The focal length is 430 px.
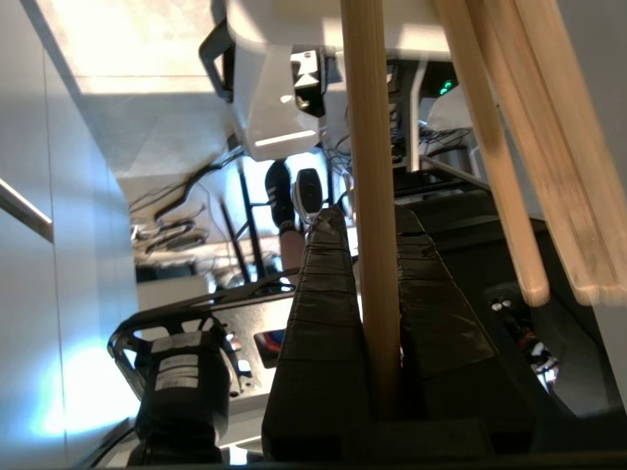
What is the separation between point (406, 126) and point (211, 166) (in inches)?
30.65

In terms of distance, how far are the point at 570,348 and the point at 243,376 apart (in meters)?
0.338

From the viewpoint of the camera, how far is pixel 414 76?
0.716 metres

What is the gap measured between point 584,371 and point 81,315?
74.6 centimetres

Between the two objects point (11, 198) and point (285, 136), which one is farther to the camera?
point (285, 136)

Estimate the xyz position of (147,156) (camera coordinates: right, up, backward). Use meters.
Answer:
(-0.485, 0.230, -1.259)

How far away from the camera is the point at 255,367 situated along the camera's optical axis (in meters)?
0.481

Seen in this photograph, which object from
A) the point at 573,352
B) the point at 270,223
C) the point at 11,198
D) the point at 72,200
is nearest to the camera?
the point at 573,352

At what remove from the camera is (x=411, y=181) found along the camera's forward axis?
0.709 m

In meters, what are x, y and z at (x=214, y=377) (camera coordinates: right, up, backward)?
(-0.098, -0.141, -0.421)

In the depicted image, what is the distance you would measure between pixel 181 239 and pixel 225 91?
1368 millimetres

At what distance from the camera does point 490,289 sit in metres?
0.427

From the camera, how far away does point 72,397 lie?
0.630 meters

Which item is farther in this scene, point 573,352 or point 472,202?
point 472,202

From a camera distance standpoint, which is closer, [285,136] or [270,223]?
[285,136]

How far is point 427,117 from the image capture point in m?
0.848

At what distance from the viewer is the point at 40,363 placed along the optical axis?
1.759ft

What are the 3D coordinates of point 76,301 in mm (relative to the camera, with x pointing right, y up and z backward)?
(-400, -113, -723)

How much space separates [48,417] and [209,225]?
1370mm

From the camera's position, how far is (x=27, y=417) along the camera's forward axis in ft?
1.569

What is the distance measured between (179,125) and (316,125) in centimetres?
49.4

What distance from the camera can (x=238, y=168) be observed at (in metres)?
1.412

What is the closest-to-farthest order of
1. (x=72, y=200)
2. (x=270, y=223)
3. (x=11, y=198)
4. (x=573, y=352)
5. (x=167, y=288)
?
(x=573, y=352)
(x=11, y=198)
(x=72, y=200)
(x=270, y=223)
(x=167, y=288)
